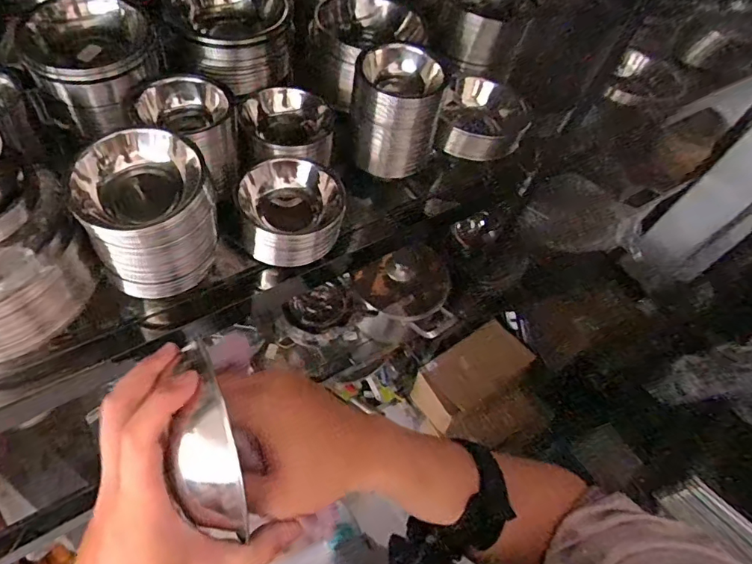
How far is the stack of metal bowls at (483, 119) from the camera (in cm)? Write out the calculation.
Opposite edges: (439, 119), (530, 119)
Physical size ~ 14.1 cm
Apparent size = 530 - 439 = 91 px
Focal length ~ 490 px
Distance = focal length * physical size / apparent size = 490 * 14.1 / 91 = 75.9 cm
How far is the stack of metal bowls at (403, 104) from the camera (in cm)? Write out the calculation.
Opposite edges: (406, 44), (383, 180)
Physical size ~ 19.4 cm
Apparent size = sqrt((406 - 383)**2 + (180 - 44)**2) = 138 px
Distance = focal length * physical size / apparent size = 490 * 19.4 / 138 = 68.9 cm
